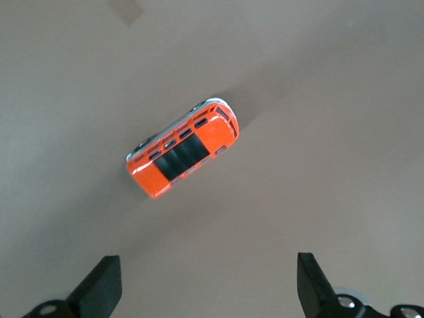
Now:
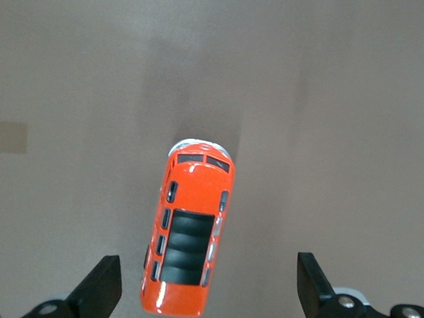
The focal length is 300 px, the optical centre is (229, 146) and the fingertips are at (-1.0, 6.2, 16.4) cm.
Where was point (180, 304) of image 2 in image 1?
[150, 181]
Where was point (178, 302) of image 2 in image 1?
[150, 179]
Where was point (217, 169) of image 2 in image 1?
[230, 131]
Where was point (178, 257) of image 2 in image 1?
[174, 158]
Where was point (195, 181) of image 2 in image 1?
[216, 128]
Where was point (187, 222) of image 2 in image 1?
[195, 145]
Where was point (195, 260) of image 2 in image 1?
[181, 167]
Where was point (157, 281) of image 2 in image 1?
[150, 159]
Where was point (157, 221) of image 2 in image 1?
[178, 129]
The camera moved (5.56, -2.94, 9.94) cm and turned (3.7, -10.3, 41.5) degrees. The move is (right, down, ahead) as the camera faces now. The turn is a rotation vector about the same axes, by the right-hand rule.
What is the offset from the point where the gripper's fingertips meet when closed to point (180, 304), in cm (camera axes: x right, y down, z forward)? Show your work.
Same point in image 1: (150, 181)
Lens distortion: small
Corrected for the turn = (150, 181) rotated by (-3.7, 10.3, -41.5) degrees = (249, 223)
Shift in y = 223 - 304 = -81 px
Pixels from centre = 223 - 146 = 77 px
Depth = (focal length * move down - pixels from centre * move ahead) / shift = (300 * (-2.94) - 77 * 9.94) / (-81) = (-882 - 765.38) / (-81) = -1647.38 / (-81) = 20.3 cm
Right of the camera = (x - centre x) * depth / focal length = (180 - 229) * 20.3 / 300 = -3.3 cm
Down from the camera = (y - centre y) * depth / focal length = (304 - 146) * 20.3 / 300 = 10.7 cm
Offset = (right, down, depth) - fingertips = (-3.3, 10.7, 20.3) - (-1.0, 6.2, 16.4) = (-2.3, 4.5, 3.9) cm
Between the fingers? no
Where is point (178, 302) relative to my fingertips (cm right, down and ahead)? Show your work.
Same point in image 1: (150, 179)
Lens distortion: small
Corrected for the turn = (150, 179) rotated by (-3.7, 10.3, -41.5) degrees = (248, 222)
Shift in y = 222 - 302 = -80 px
Pixels from centre = 222 - 146 = 76 px
Depth = (focal length * move down - pixels from centre * move ahead) / shift = (300 * (-2.94) - 76 * 9.94) / (-80) = (-882 - 755.44) / (-80) = -1637.44 / (-80) = 20.5 cm
Right of the camera = (x - centre x) * depth / focal length = (178 - 229) * 20.5 / 300 = -3.5 cm
Down from the camera = (y - centre y) * depth / focal length = (302 - 146) * 20.5 / 300 = 10.7 cm
Offset = (right, down, depth) - fingertips = (-3.5, 10.7, 20.5) - (-1.0, 6.2, 16.4) = (-2.5, 4.5, 4.1) cm
Between the fingers? no
